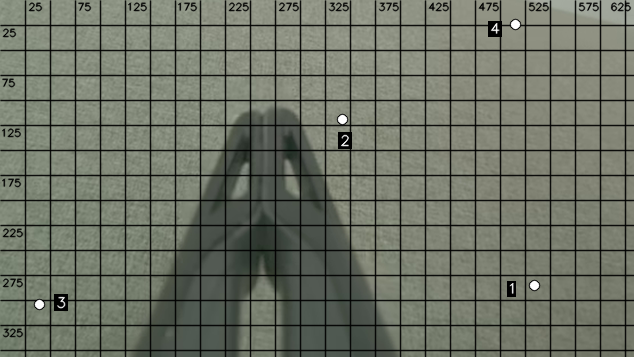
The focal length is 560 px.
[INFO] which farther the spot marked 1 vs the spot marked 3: spot marked 1
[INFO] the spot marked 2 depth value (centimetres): 26.1
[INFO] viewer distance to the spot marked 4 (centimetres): 39.7
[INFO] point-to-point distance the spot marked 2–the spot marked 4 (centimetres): 20.4
